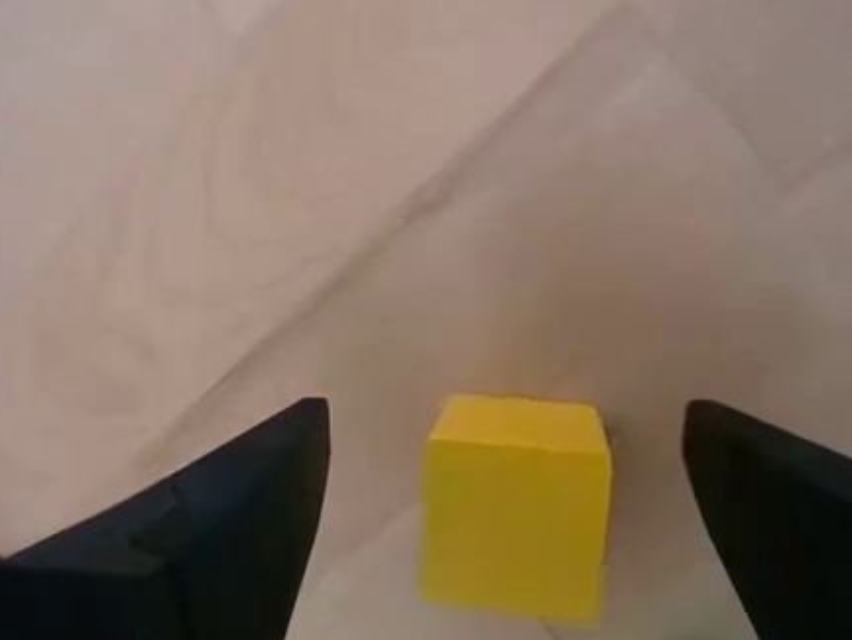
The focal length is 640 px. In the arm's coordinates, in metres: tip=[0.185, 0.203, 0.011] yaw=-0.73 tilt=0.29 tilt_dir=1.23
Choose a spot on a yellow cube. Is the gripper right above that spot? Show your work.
Yellow cube: pixel (518, 467)
Spot straight below the gripper: (506, 438)
Gap right in the picture ≈ 0.003 m
Gap up in the picture ≈ -0.002 m
Picture right, in the arm's axes = (cos(yaw), sin(yaw)) = (cos(-0.73), sin(-0.73)) = (0.745, -0.667)
Picture up, in the arm's axes = (-sin(yaw), cos(yaw)) = (0.667, 0.745)
Move = gap right · picture right + gap up · picture up = 0.003 · (0.745, -0.667) + (-0.002) · (0.667, 0.745) = (0.001, -0.003) m
Goal = tip + move = (0.185, 0.203) + (0.001, -0.003) = (0.186, 0.200) m
Distance to move = √(0.001² + (-0.003)²) = 0.003 m
Lined up (within 0.02 m)? 0.003 < 0.02, so yes
